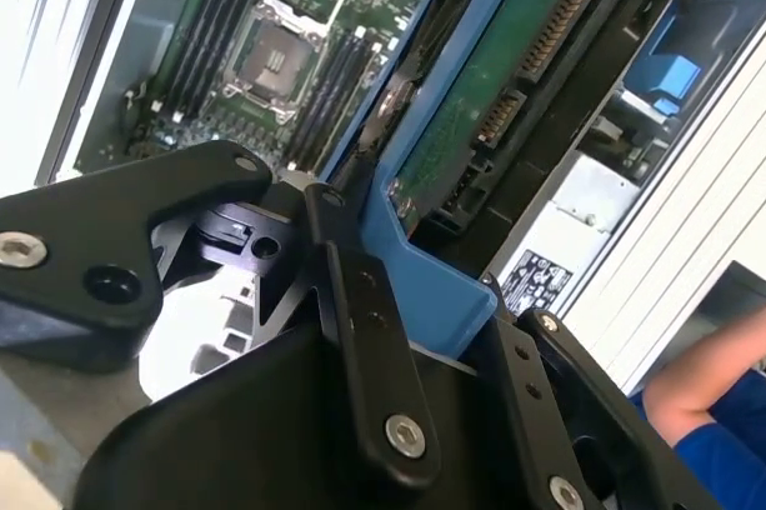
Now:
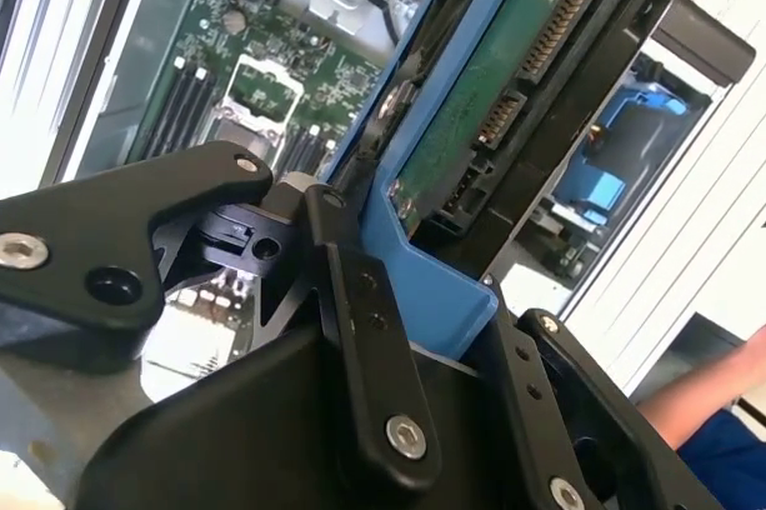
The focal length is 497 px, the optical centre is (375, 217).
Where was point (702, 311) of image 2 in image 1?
[741, 260]
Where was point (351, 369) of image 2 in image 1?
on the gripper
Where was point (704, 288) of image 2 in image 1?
[747, 228]
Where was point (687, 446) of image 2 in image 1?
[722, 403]
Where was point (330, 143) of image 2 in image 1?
[376, 45]
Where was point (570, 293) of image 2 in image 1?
[637, 190]
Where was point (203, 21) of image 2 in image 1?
out of view
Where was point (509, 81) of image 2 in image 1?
moved
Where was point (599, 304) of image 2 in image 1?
[643, 237]
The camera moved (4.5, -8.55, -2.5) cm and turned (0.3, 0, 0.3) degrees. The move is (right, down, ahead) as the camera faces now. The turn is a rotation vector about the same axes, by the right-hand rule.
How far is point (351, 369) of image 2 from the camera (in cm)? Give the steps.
Match in image 1: it moves with the camera, so can't triangulate
Depth ~ 7.2 cm
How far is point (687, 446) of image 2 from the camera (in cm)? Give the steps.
Match in image 1: (722, 403)
Lens distortion: small
With the camera's turn undone = (722, 403) rotated by (-0.3, 0, -0.3) degrees = (724, 404)
Parallax in y = 404 - 446 = -42 px
Pixels from centre = 404 - 217 = 187 px
Depth = (focal length * move down - pixels from centre * move ahead) / parallax = (497 * (-8.55) - 187 * (-2.5)) / (-42) = (-4249.35 - (-467.5)) / (-42) = -3781.85 / (-42) = 90.0 cm
